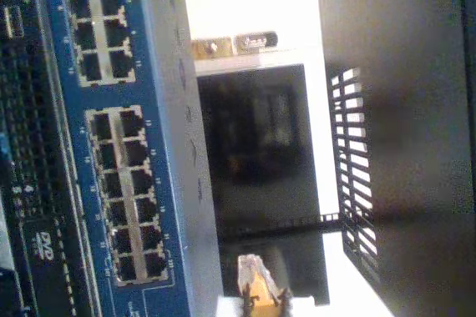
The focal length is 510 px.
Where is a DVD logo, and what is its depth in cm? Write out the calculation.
Pixel: (43, 238)
Edge pixels: (40, 232), (45, 259)
Size in the image = √((45 - 40)² + (259 - 232)²) = 27 px
Real size ≈ 1.3 cm
Distance = focal length × real size / size in the image = 510 × 1.3 / 27 = 24.6 cm
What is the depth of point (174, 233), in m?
0.25
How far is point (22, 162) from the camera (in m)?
0.23
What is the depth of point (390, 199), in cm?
42.1
